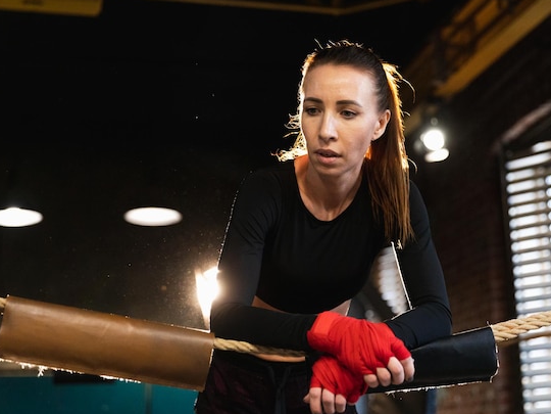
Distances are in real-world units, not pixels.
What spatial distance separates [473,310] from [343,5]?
1662 millimetres

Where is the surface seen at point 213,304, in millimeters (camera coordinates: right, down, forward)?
(-97, 152, 1354)

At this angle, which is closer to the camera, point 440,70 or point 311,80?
point 311,80

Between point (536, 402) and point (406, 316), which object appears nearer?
point (406, 316)

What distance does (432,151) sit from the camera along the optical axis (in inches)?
177

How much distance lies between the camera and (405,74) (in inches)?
185

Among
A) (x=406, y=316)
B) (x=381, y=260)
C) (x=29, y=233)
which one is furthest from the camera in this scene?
(x=381, y=260)

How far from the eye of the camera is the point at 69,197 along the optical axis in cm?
400

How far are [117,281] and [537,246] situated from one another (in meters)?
1.88

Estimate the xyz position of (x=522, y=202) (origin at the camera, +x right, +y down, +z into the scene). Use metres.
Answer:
(1.17, -0.02, 4.10)

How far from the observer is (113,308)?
355cm

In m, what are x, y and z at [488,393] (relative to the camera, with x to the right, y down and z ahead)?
(1.04, 0.91, 4.24)

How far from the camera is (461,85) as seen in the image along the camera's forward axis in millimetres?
4313

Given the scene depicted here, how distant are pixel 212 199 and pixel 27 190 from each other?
888 millimetres

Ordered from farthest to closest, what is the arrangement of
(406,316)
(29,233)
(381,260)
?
(381,260), (29,233), (406,316)

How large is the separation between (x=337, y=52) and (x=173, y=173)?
263cm

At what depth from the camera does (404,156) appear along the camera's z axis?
150 cm

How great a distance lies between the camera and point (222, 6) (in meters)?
4.13

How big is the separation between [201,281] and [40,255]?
945 mm

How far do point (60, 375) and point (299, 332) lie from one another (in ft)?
7.31

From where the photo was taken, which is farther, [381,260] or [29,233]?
[381,260]

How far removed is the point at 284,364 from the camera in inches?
57.9

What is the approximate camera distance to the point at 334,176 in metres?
1.40
